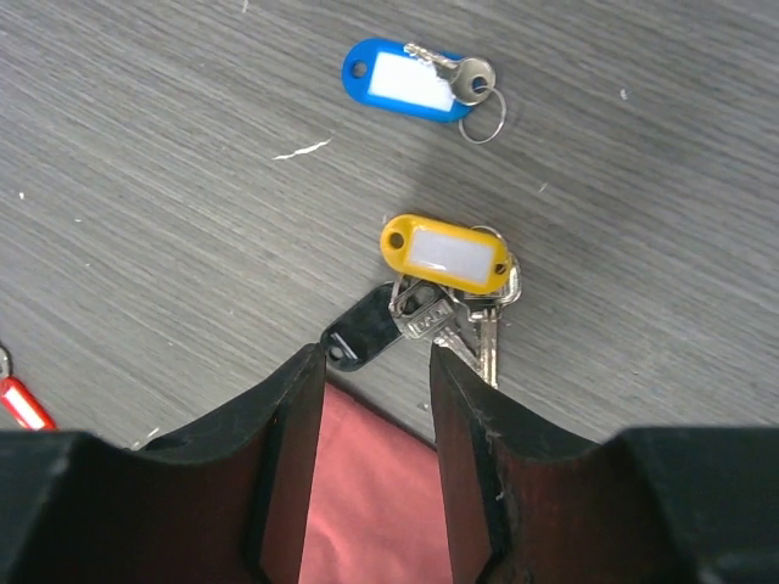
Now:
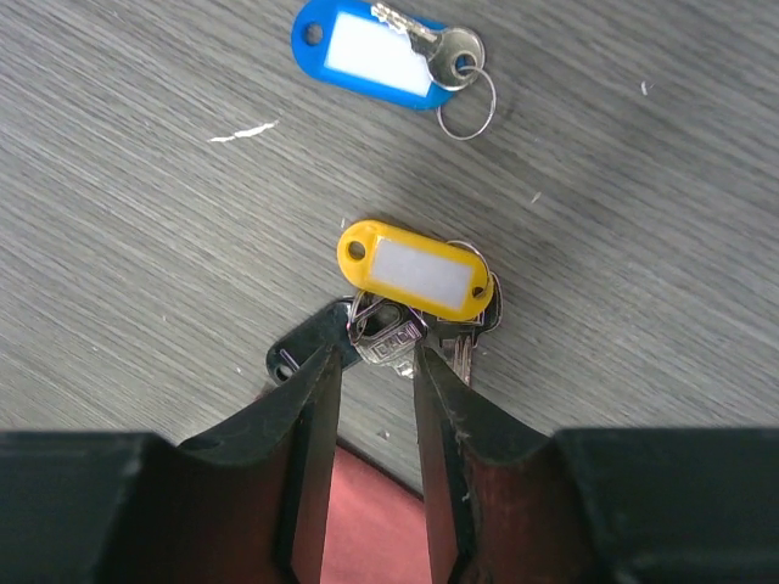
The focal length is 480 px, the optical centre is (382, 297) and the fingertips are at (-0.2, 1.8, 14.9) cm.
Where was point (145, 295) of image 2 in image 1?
[216, 292]
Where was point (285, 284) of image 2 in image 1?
[336, 274]
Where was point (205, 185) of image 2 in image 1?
[269, 195]
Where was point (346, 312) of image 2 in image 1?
[389, 294]
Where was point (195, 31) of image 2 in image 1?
[264, 73]
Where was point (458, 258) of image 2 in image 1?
[482, 241]
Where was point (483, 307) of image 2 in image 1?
[504, 280]
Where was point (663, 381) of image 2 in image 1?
[664, 339]
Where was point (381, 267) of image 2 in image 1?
[417, 252]
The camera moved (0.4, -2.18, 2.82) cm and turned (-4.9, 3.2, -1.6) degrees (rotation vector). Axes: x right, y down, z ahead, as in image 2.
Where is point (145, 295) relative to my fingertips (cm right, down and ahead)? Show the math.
Match in image 1: (216, 292)
Lens distortion: small
With the camera's turn undone = (216, 292) rotated by (4.9, -3.2, 1.6) degrees = (185, 245)
Shift in y = 245 - 295 = -50 px
Pixels from centre = 245 - 297 = -52 px
Depth = (focal length * move down - pixels from centre * move ahead) / shift = (480 * (-2.18) - (-52) * 2.82) / (-50) = (-1046.4 - (-146.64)) / (-50) = -899.76 / (-50) = 18.0 cm
Right of the camera = (x - centre x) * depth / focal length = (145 - 382) * 18.0 / 480 = -8.9 cm
Down from the camera = (y - centre y) * depth / focal length = (295 - 297) * 18.0 / 480 = -0.1 cm
From the fingertips = (right, down, depth) - fingertips = (-8.9, -0.1, 18.0) - (-0.2, 1.8, 14.9) = (-8.7, -1.9, 3.1) cm
Would closing now pinch that exact spot? no
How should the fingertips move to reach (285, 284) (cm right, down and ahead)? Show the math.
Match in image 1: (336, 274)
Lens distortion: small
With the camera's turn undone = (336, 274) rotated by (4.9, -3.2, 1.6) degrees = (310, 231)
Shift in y = 231 - 284 = -53 px
Pixels from centre = 231 - 297 = -66 px
Depth = (focal length * move down - pixels from centre * move ahead) / shift = (480 * (-2.18) - (-66) * 2.82) / (-53) = (-1046.4 - (-186.12)) / (-53) = -860.28 / (-53) = 16.2 cm
Right of the camera = (x - centre x) * depth / focal length = (285 - 382) * 16.2 / 480 = -3.3 cm
Down from the camera = (y - centre y) * depth / focal length = (284 - 297) * 16.2 / 480 = -0.4 cm
From the fingertips = (right, down, depth) - fingertips = (-3.3, -0.4, 16.2) - (-0.2, 1.8, 14.9) = (-3.1, -2.2, 1.3) cm
Would closing now pinch that exact spot? no
